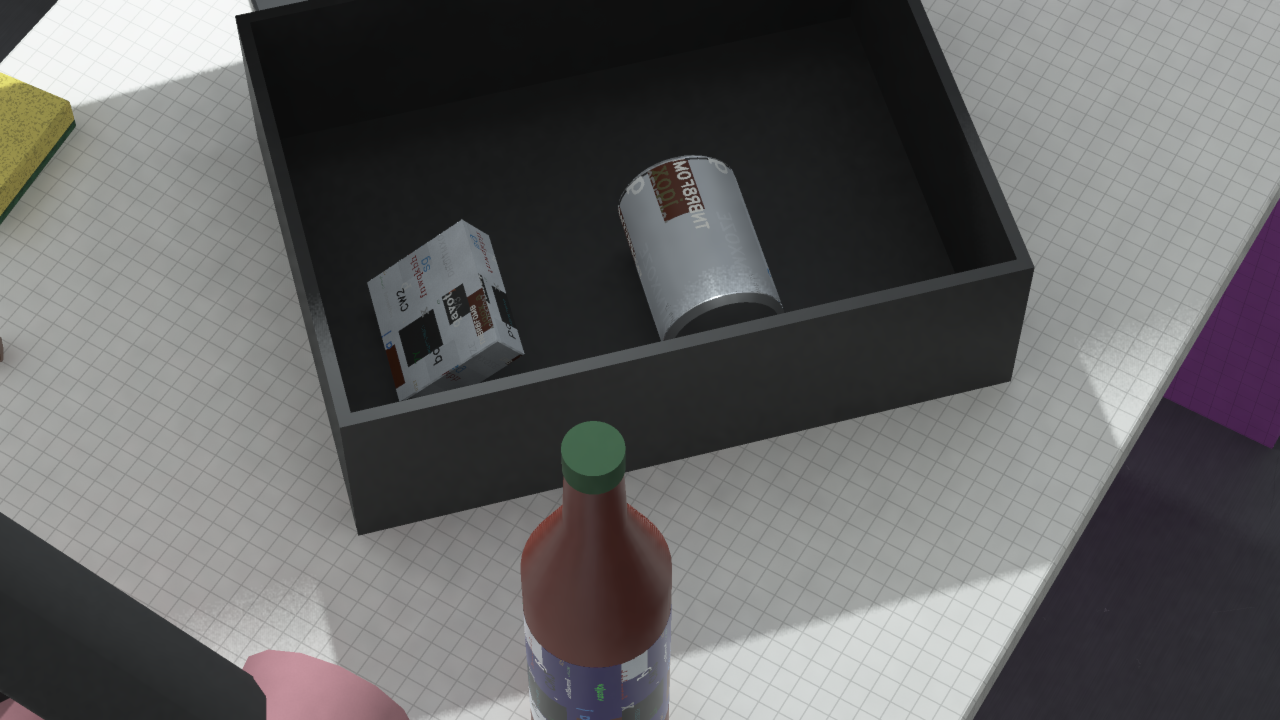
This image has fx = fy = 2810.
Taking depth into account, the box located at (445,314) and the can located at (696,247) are 0.15 metres apart.
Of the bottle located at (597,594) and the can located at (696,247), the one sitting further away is the can.
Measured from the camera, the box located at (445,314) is 1.65 metres away.
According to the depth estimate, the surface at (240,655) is 1.59 metres from the camera.
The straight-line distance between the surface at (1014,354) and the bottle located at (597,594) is 0.40 metres.
